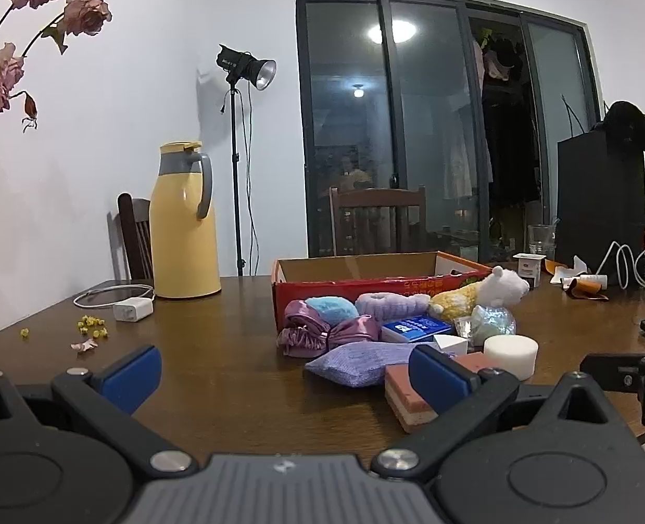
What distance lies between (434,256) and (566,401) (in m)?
0.715

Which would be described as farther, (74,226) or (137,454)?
(74,226)

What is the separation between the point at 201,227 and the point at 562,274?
2.591ft

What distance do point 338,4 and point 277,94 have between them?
2.657ft

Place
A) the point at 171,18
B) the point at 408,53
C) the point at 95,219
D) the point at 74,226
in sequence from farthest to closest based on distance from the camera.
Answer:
the point at 408,53, the point at 171,18, the point at 95,219, the point at 74,226

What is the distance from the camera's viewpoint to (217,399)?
13.51 inches

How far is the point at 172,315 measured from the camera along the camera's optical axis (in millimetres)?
619

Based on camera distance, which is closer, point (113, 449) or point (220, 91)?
point (113, 449)

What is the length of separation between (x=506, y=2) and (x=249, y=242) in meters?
2.477

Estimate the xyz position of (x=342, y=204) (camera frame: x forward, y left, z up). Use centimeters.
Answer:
(157.6, -8.4, 23.2)

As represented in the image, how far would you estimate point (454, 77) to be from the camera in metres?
2.305

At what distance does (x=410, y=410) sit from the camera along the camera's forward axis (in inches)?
10.94

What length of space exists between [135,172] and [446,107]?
199.3cm

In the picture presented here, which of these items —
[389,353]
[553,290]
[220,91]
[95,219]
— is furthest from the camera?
[220,91]

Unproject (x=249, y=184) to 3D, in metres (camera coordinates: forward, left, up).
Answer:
(2.154, 0.410, 0.440)

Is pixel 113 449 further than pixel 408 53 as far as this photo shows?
No

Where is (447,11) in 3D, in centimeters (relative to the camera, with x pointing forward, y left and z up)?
(220.1, -91.3, 172.2)

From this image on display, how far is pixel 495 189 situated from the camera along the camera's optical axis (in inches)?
103.90

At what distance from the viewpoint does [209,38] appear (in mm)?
2016

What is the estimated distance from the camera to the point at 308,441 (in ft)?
0.911

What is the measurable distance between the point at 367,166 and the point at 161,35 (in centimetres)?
144.2

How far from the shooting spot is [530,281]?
2.331 feet

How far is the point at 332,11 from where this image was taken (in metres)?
2.169
